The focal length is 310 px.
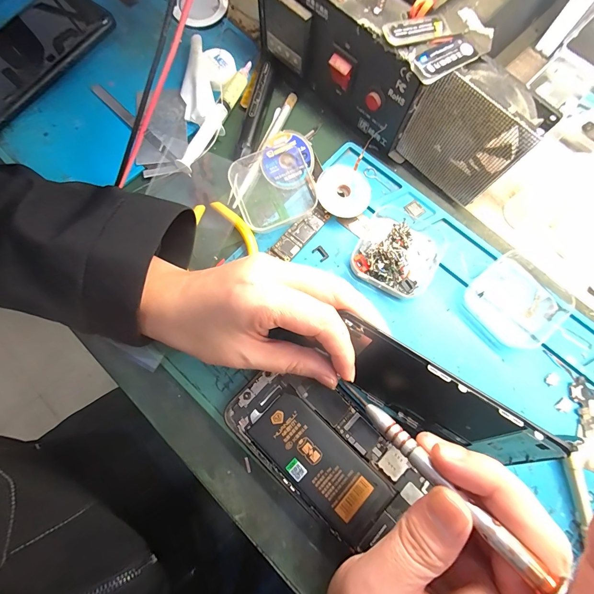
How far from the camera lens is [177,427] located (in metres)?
0.223

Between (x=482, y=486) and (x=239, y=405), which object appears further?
(x=239, y=405)

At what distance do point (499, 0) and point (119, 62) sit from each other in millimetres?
330

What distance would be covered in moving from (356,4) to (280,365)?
0.806 feet

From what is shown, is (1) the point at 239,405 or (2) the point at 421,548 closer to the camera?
(2) the point at 421,548

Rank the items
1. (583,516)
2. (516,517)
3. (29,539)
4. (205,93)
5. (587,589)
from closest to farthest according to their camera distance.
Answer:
(587,589) < (516,517) < (29,539) < (583,516) < (205,93)

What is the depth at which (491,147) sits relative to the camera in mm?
215

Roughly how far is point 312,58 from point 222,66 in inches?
3.50

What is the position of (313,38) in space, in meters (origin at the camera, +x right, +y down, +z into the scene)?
(0.012, -0.200, 0.238)

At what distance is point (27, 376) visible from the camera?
96.4 cm

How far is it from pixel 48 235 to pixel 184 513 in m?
0.313

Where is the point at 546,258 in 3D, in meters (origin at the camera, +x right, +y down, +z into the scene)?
(0.217, -0.034, 0.268)

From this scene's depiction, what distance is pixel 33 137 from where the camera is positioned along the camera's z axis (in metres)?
0.278

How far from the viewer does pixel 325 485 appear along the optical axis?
0.209 metres

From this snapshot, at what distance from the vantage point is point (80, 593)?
204 millimetres

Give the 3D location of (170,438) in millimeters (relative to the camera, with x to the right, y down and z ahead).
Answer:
(-91, 101, 220)

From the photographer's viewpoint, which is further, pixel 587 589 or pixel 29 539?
pixel 29 539

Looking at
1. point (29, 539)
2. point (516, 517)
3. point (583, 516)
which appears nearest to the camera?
point (516, 517)

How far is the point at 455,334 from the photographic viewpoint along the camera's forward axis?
24.3cm

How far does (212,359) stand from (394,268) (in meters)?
0.148

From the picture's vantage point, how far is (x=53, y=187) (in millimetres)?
207

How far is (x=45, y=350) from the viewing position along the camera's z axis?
3.294 feet

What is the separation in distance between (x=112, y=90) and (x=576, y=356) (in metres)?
0.467
